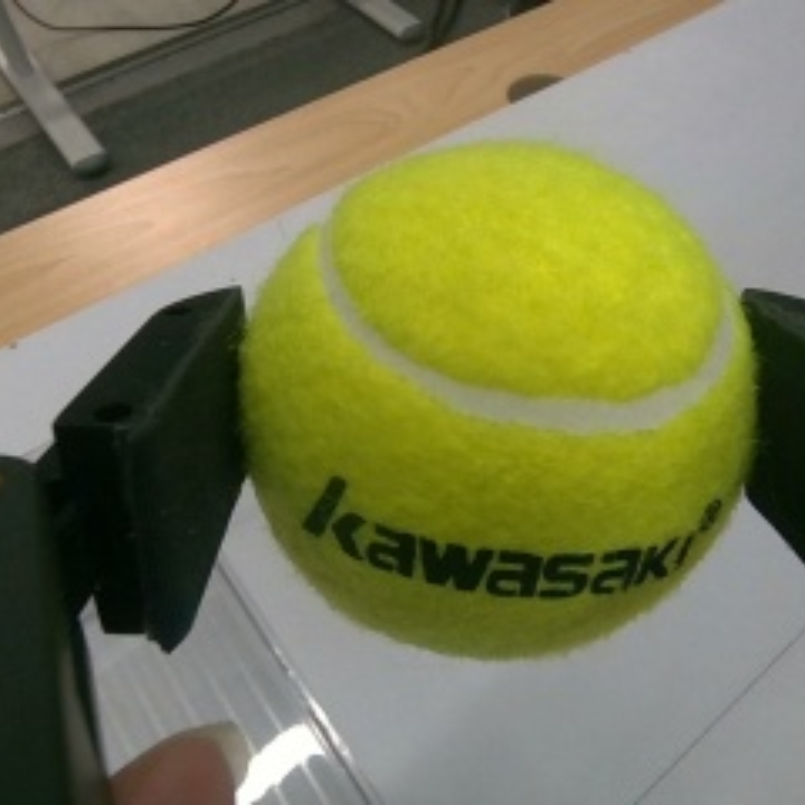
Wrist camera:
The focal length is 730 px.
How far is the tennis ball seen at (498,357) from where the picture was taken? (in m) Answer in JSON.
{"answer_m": 0.081}

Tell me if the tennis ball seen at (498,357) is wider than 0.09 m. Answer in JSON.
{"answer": false}

